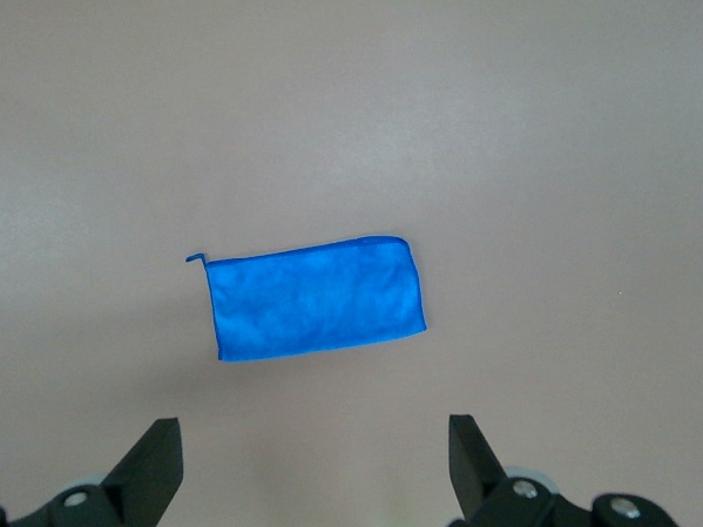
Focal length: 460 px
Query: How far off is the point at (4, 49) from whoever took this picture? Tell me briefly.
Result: Estimated at 58.9 centimetres.
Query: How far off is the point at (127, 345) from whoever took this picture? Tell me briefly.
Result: Estimated at 64.2 centimetres.
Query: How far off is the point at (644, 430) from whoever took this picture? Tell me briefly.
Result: Estimated at 67.6 centimetres.
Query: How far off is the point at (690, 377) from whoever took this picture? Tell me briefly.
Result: Estimated at 66.8 centimetres.
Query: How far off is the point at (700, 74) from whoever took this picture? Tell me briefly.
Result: Estimated at 61.4 centimetres.
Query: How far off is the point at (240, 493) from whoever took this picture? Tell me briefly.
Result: Estimated at 67.2 centimetres.
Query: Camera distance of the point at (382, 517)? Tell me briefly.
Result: Approximately 68.3 centimetres.
